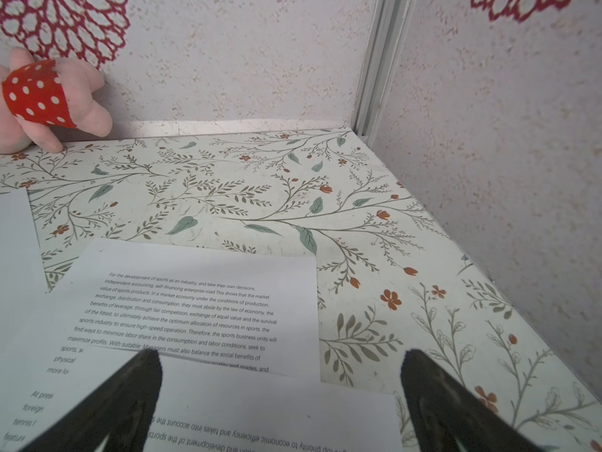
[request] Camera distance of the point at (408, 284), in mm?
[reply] 235 millimeters
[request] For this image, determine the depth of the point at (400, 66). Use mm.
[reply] 412 millimeters
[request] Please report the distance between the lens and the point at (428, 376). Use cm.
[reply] 8.3 centimeters
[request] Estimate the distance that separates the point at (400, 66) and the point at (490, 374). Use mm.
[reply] 406 millimeters
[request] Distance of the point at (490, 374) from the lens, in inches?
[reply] 7.5 inches
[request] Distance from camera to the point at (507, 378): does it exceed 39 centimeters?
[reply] no
